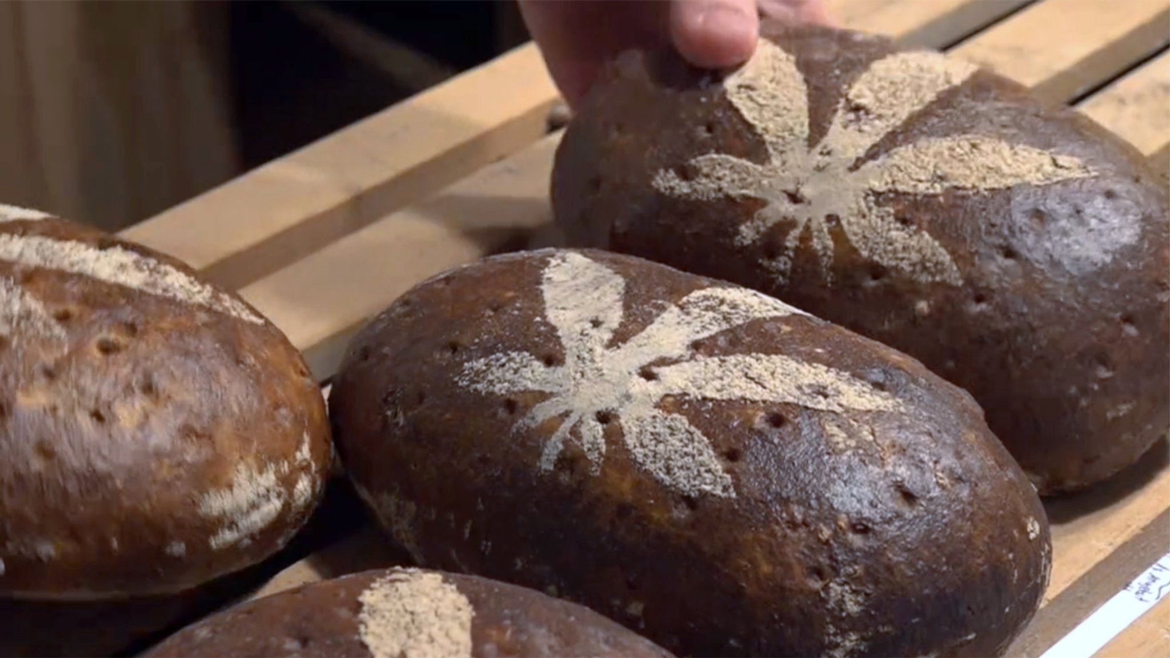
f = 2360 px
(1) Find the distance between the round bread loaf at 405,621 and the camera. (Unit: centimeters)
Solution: 77.7
